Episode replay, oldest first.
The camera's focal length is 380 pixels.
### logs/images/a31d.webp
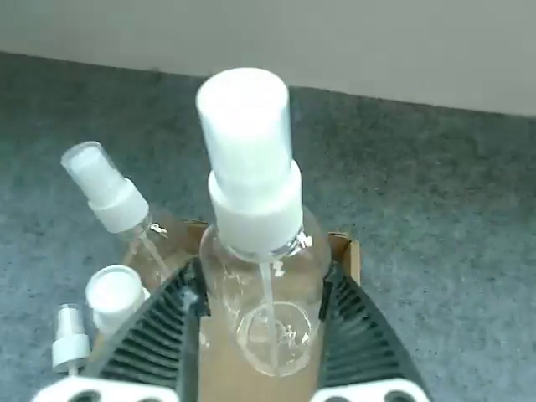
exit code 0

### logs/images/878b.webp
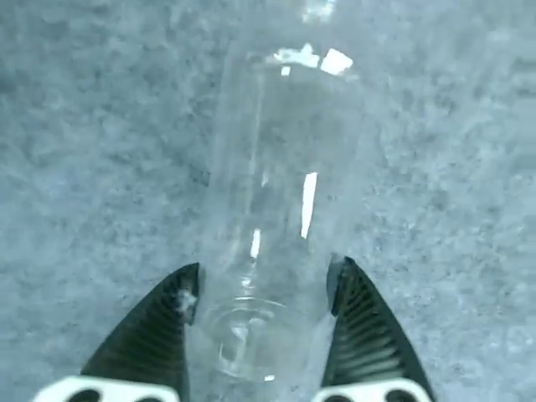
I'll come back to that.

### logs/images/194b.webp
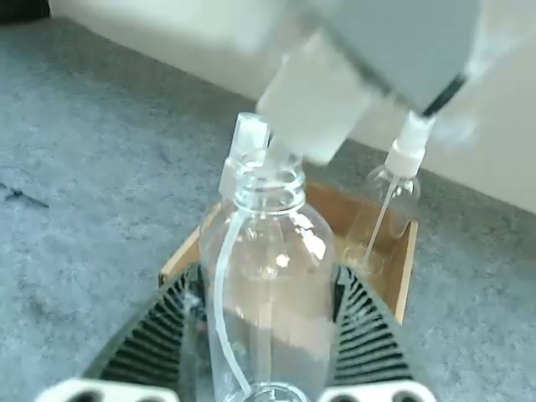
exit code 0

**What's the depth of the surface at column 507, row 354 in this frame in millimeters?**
284 mm.

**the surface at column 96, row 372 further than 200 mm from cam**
No.

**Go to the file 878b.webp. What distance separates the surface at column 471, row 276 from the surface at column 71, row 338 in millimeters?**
150 mm.

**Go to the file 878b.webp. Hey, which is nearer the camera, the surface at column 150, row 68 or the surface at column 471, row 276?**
The surface at column 150, row 68.

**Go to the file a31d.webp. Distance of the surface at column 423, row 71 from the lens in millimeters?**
325 mm.

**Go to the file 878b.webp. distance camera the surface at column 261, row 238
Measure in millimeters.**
133 mm.

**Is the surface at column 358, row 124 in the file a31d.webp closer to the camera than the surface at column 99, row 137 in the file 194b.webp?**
Yes.

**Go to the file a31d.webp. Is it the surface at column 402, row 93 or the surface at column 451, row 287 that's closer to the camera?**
The surface at column 451, row 287.

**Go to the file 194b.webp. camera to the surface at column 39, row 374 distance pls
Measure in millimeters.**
223 mm.

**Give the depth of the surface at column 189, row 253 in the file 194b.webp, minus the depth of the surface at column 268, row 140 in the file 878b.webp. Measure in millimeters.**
135 mm.

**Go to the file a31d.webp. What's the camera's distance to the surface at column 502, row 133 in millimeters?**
333 mm.

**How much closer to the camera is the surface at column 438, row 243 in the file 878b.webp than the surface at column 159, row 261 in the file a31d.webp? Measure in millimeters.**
71 mm.

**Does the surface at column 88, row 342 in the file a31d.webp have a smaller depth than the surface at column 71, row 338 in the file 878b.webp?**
No.

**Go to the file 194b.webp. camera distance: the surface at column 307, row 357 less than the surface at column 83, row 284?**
Yes.

